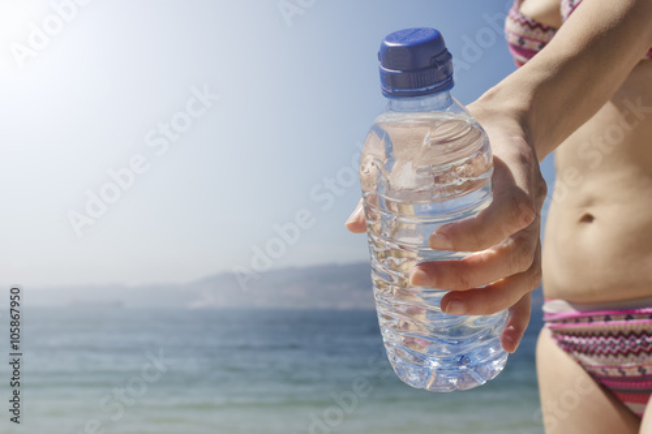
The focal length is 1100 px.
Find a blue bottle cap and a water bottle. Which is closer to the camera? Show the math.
Blue bottle cap: pixel (415, 63), depth ≈ 52.9 cm
Water bottle: pixel (420, 201), depth ≈ 60.5 cm
Depths: 52.9 < 60.5
Answer: blue bottle cap
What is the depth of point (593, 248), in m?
0.841
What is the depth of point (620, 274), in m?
0.825
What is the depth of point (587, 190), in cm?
85.5
